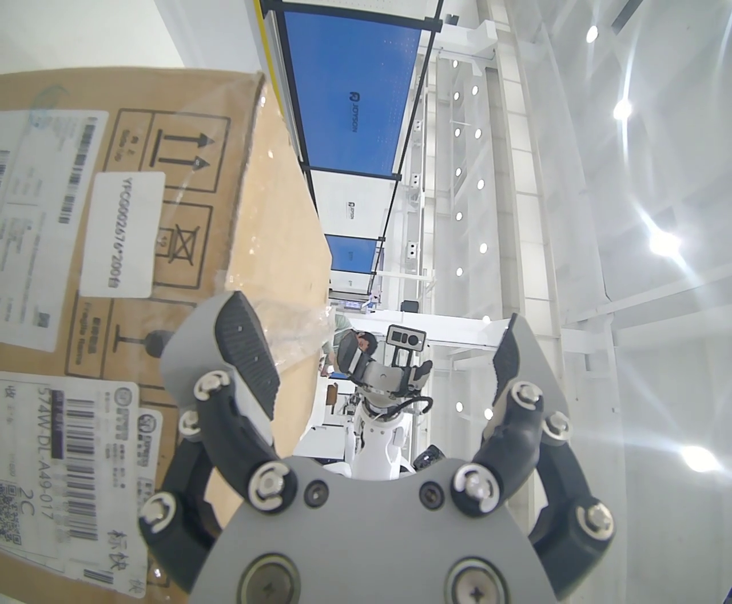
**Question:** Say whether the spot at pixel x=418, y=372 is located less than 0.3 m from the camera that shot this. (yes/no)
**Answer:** No

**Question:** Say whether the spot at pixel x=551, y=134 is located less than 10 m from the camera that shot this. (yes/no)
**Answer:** Yes

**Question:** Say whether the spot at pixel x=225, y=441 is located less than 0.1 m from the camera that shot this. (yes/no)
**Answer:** Yes

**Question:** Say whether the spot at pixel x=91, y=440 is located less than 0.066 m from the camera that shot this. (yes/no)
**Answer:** No

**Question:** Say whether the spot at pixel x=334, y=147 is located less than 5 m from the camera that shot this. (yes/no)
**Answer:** Yes

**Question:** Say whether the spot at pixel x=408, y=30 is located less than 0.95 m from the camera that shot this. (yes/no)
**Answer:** No

